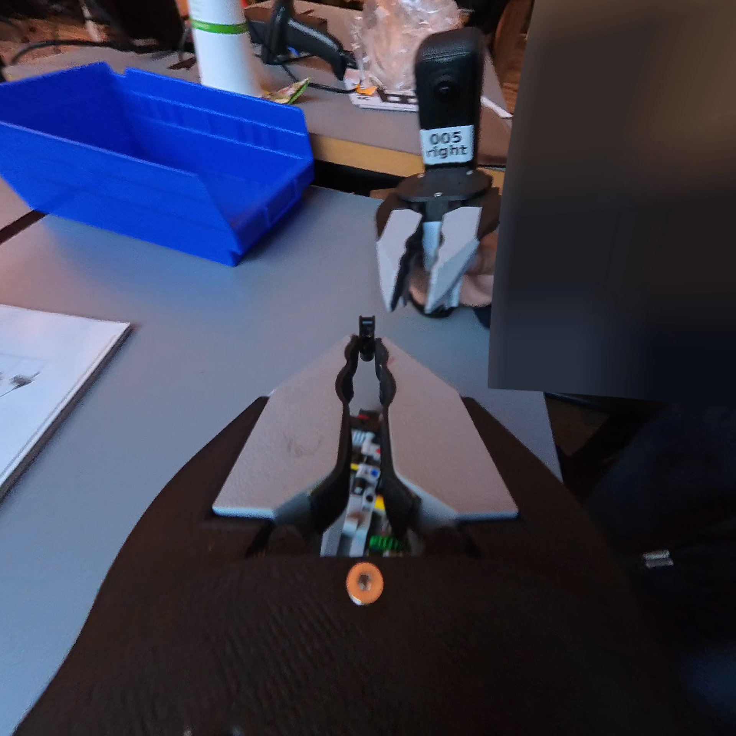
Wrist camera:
z offset the spot at pixel x=328, y=301 from the spot at pixel x=185, y=522 (centimetres):
27.4
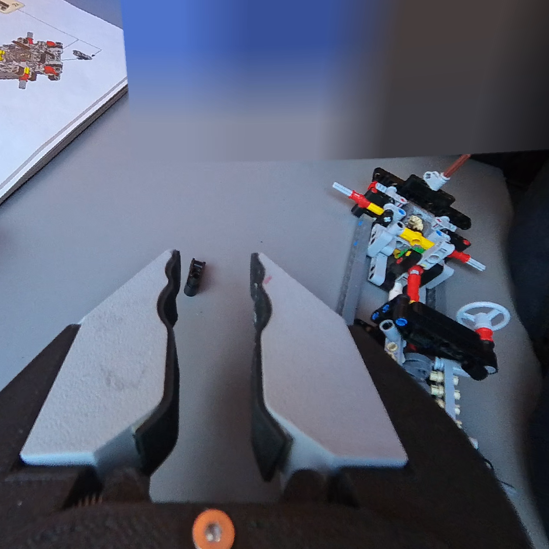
z offset the spot at pixel x=194, y=439 from the spot at pixel x=327, y=372 (centimetres):
7.0
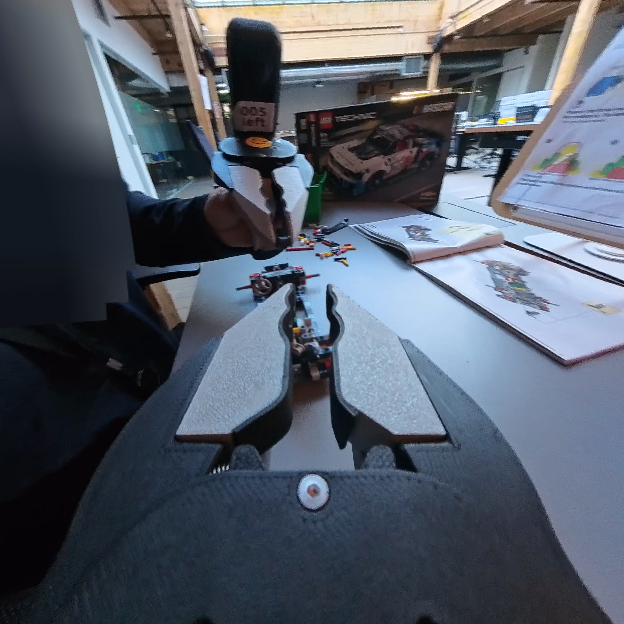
z offset the spot at pixel x=226, y=301 from the spot at pixel x=160, y=603 (centimetres):
37.4
